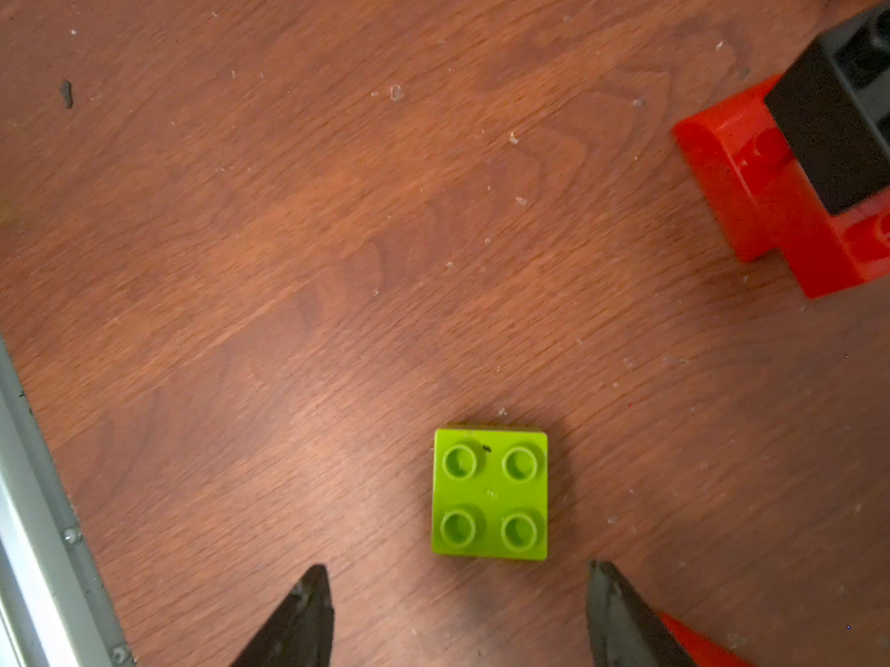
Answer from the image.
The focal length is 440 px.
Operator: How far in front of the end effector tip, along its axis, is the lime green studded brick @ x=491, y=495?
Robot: 2.7 cm.
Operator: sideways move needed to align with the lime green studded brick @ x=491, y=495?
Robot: Right 0.7 cm.
